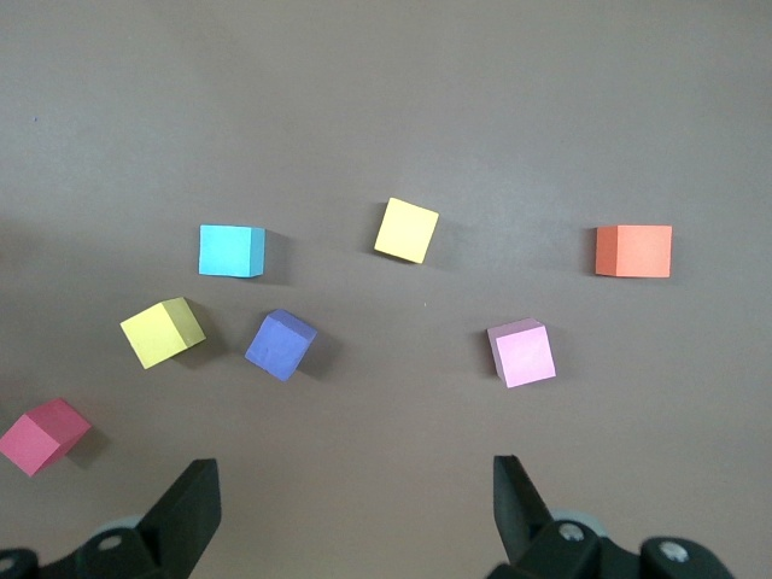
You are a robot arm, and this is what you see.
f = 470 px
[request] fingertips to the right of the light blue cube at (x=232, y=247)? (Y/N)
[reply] Y.
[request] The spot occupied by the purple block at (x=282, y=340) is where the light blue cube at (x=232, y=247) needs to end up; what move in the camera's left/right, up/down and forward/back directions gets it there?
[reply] Right by 0.057 m; down by 0.110 m; forward by 0.010 m.
